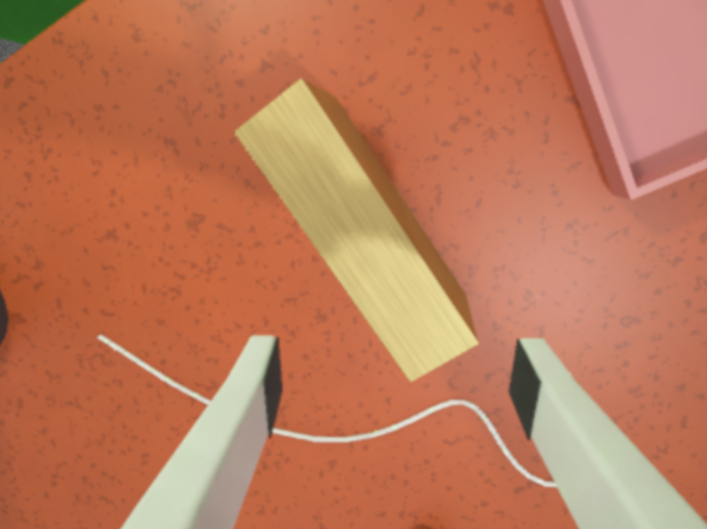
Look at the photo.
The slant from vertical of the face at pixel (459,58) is 90°.
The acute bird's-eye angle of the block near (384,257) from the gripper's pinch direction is 55°.
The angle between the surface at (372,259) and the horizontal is 0°.
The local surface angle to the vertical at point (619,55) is 90°.
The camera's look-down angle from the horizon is 75°.
